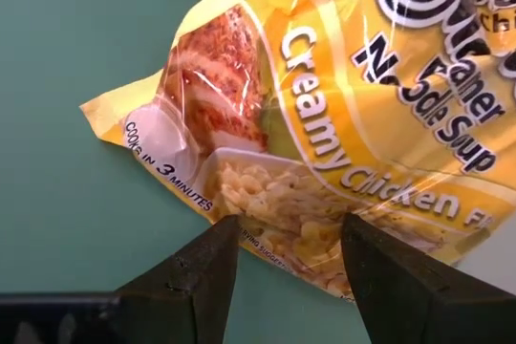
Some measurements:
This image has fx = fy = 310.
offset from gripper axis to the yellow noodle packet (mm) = right: 19; up: 44
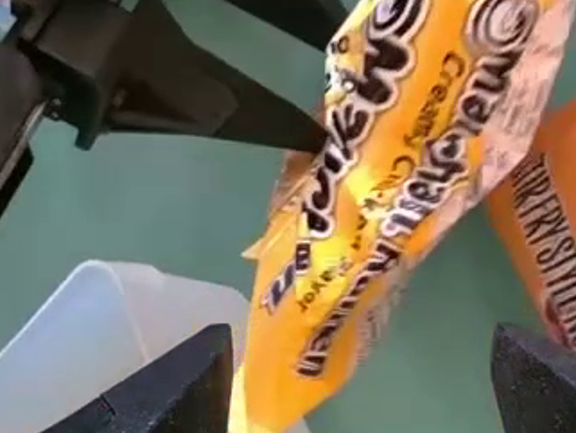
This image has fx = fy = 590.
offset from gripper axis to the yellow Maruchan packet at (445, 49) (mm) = right: 17; up: 53
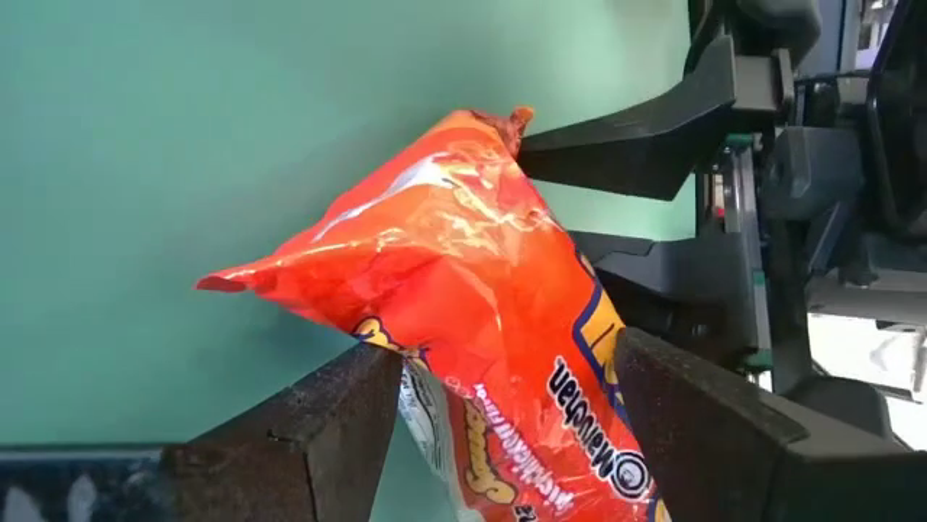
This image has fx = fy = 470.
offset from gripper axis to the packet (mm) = left: 15; up: 25
